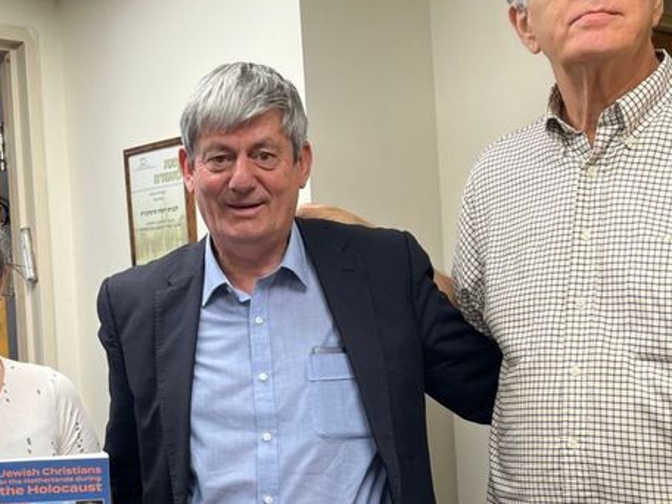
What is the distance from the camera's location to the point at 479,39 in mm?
2641

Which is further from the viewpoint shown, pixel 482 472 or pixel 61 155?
pixel 61 155

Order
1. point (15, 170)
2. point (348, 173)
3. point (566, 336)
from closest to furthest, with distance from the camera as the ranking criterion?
point (566, 336) → point (348, 173) → point (15, 170)

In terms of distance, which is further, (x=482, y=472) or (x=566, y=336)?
(x=482, y=472)

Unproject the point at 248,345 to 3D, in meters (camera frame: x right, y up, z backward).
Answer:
(-0.13, -0.14, -1.60)

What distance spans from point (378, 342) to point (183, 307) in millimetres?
298

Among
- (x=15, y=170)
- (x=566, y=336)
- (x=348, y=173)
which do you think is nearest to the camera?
(x=566, y=336)

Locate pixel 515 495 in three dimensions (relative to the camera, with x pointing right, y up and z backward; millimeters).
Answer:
(253, -347, -1558)

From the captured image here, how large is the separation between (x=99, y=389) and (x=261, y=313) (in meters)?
1.65

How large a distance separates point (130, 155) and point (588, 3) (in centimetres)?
170

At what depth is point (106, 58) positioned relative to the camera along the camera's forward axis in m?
3.05

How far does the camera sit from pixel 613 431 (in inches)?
56.9

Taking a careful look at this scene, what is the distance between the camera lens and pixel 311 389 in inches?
61.7

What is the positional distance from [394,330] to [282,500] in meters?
0.30

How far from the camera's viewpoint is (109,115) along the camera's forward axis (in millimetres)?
3041

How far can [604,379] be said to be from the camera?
1460 millimetres

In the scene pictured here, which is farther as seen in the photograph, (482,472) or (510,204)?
(482,472)

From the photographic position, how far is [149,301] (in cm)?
166

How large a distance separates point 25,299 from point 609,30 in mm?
2168

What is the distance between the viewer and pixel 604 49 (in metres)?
1.50

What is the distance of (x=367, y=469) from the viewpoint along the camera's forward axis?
1.56 m

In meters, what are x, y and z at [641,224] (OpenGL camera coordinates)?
(0.40, 0.03, -1.48)

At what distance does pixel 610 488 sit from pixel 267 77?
28.8 inches
